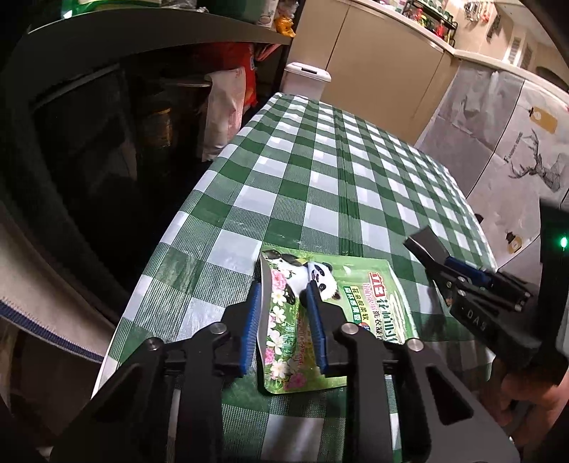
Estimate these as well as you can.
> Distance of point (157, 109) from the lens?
The camera sees point (157, 109) at a depth of 34.3 centimeters.
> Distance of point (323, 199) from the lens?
Seen from the camera, point (323, 199) lies at a depth of 21.3 centimeters.
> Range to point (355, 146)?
In this image, the depth of point (355, 146) is roughly 33.0 centimeters.
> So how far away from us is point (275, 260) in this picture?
The distance from the camera to point (275, 260) is 14.1 centimeters.
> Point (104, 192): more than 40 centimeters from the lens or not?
no
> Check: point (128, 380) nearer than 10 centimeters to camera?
yes
